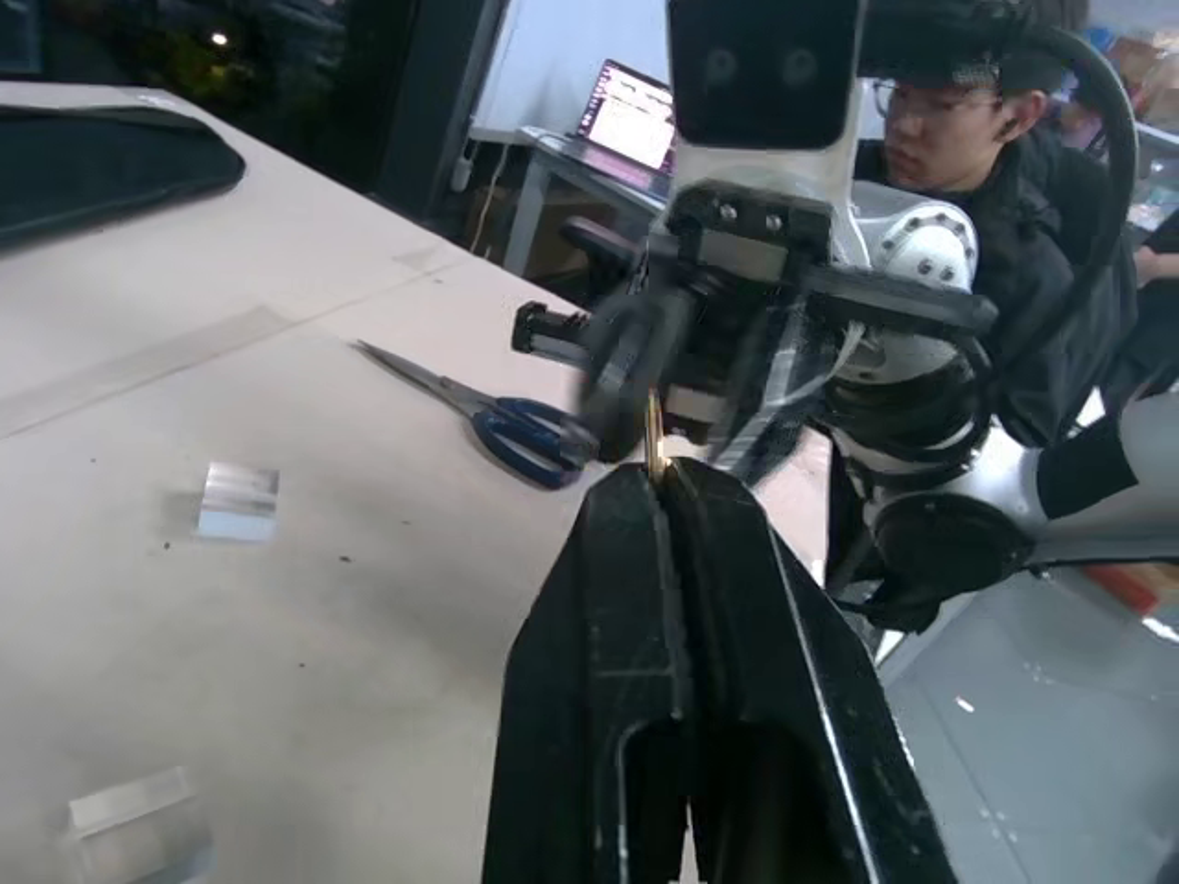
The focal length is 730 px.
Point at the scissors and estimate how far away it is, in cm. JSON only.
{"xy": [518, 431], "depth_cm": 44.8}
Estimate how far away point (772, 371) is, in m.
0.155
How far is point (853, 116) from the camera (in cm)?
16.3
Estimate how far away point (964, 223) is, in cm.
25.0
